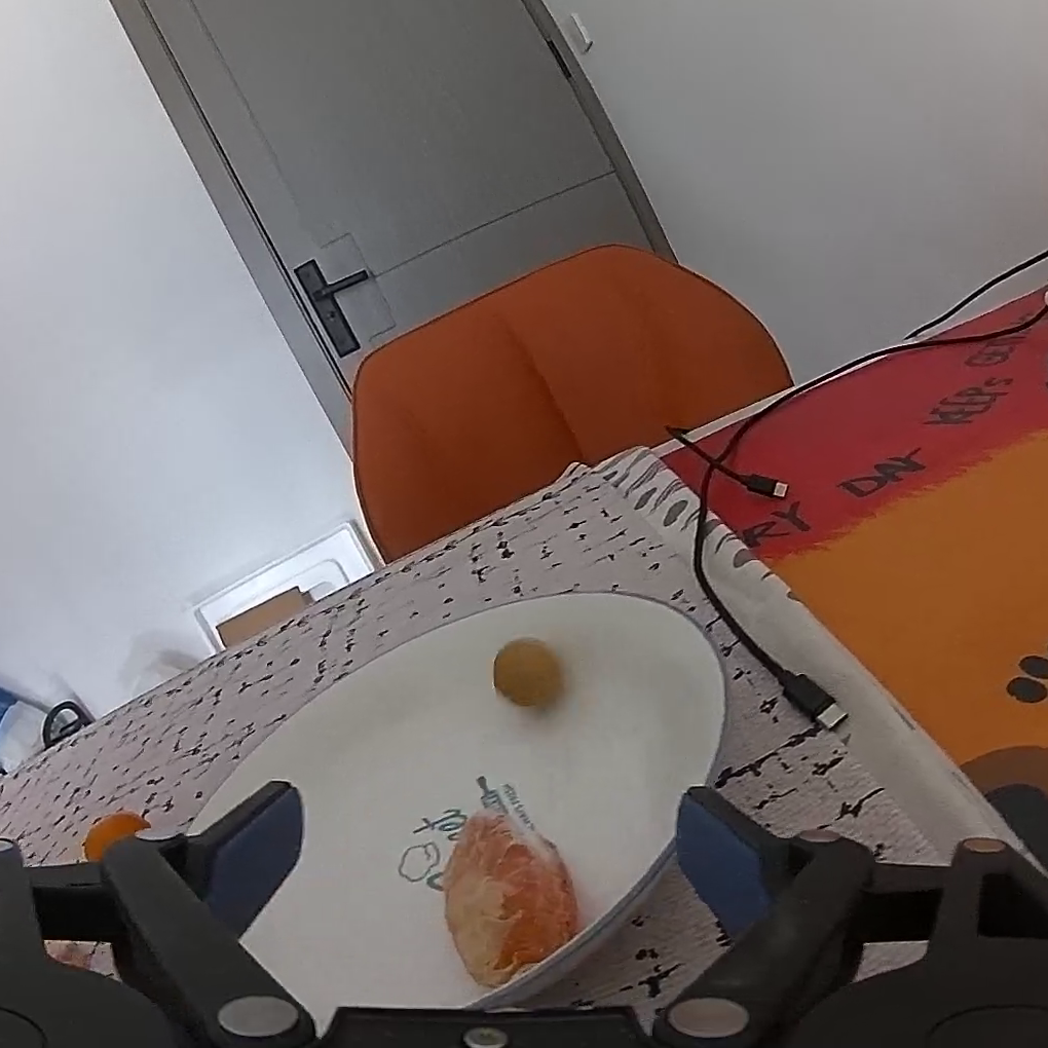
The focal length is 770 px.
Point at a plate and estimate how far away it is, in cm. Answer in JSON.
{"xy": [362, 757], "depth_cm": 30.6}
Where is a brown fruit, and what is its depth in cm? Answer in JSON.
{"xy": [525, 671], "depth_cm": 28.5}
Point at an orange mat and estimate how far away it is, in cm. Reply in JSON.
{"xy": [1030, 572], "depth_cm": 23.5}
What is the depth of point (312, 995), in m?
0.209
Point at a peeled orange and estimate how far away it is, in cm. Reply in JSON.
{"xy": [511, 895], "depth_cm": 18.6}
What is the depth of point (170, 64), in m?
1.327
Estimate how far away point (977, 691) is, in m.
0.204
